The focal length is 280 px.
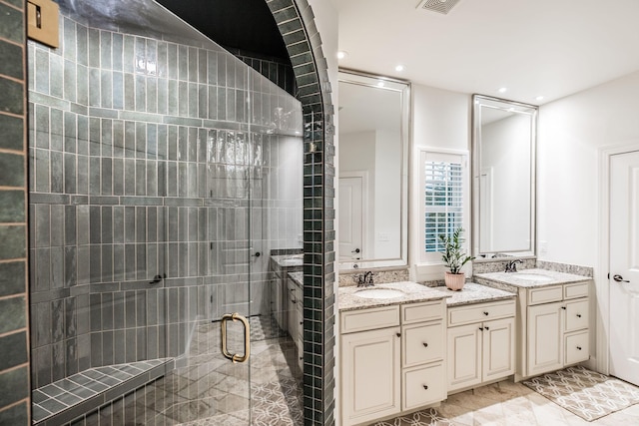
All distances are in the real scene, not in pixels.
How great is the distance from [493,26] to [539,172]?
2073 millimetres

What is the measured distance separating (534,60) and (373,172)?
1.57 m

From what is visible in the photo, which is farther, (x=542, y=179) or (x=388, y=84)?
(x=542, y=179)

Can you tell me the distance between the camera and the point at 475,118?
2912mm

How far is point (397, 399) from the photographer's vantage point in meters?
1.99

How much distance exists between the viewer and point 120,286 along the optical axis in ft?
5.55

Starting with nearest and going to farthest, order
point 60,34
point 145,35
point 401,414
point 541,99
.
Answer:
point 60,34 < point 145,35 < point 401,414 < point 541,99

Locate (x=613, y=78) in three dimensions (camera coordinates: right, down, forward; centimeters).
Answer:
(273, -125, 264)

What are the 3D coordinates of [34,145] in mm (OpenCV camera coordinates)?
(-1437, -342, 1432)

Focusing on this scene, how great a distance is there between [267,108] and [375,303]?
1.52 meters

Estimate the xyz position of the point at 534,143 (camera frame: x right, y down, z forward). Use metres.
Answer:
(2.47, -0.80, 3.26)

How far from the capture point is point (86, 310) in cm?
160

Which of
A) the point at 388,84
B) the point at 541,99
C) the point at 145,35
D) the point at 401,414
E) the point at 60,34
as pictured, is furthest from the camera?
the point at 541,99

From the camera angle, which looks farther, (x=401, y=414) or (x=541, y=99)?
(x=541, y=99)

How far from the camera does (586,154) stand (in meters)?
2.87

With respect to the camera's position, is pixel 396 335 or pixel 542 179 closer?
pixel 396 335

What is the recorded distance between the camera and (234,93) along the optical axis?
186cm

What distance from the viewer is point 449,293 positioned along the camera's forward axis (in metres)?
2.41

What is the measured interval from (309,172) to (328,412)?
55.4 inches

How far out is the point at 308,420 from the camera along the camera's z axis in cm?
163

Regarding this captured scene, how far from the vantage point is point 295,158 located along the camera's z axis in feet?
6.09

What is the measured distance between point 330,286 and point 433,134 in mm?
1904

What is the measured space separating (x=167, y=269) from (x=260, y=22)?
5.80 ft
